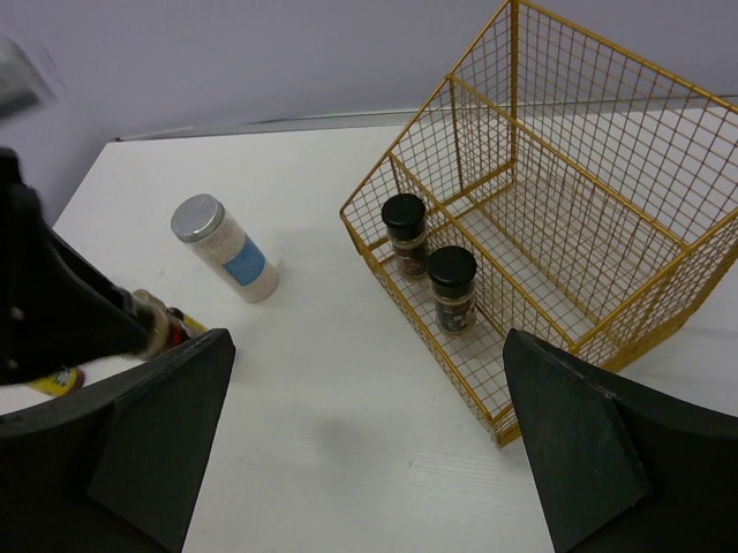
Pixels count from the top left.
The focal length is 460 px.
To fit around the black-capped jar located at column 452, row 264, the fingers should spread 3.5 cm.
The black-capped jar located at column 452, row 264 lies at roughly 37.3 cm from the camera.
